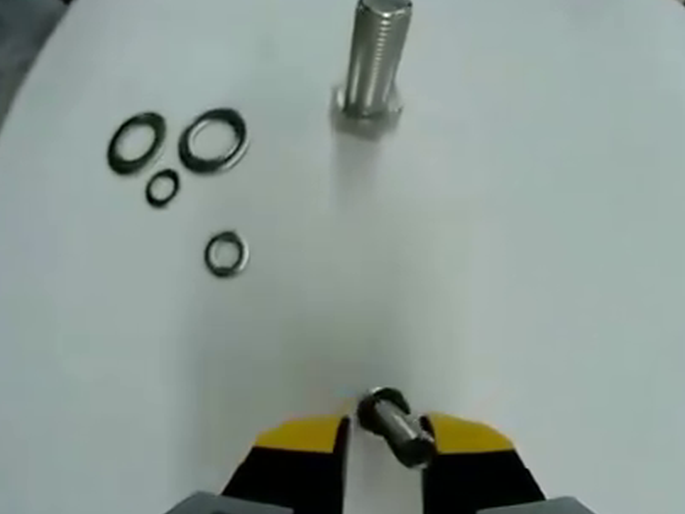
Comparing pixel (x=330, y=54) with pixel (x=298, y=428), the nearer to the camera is pixel (x=298, y=428).
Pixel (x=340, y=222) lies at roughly 0.144 meters from the camera.
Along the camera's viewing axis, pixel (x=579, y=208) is 0.151 meters out.
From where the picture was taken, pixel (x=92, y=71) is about 0.162 meters away.
